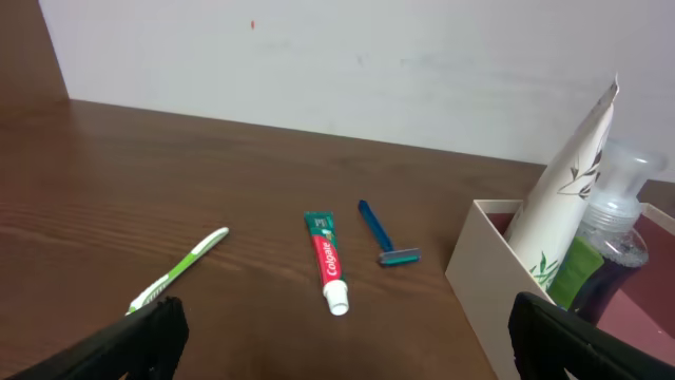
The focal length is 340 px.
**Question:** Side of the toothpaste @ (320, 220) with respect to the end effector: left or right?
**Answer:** left

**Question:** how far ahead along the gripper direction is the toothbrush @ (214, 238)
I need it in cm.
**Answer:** 21.8 centimetres

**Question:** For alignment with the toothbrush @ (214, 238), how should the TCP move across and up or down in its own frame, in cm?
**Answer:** left 12.7 centimetres; down 12.3 centimetres

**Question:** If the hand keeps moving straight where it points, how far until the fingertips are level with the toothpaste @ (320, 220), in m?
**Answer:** 0.262 metres

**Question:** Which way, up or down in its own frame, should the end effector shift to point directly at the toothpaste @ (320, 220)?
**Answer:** down

